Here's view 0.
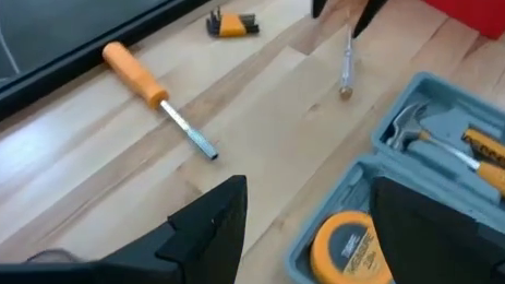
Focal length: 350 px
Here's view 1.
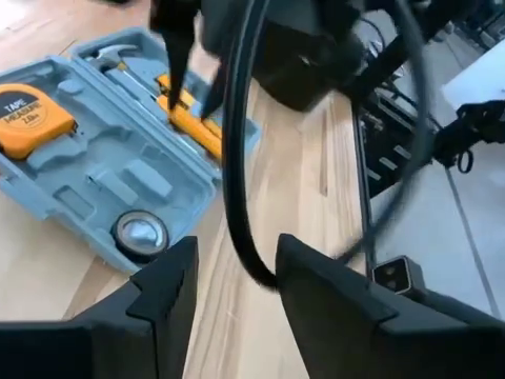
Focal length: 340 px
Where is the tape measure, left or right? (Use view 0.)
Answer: Right.
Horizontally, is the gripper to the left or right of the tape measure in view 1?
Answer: Right.
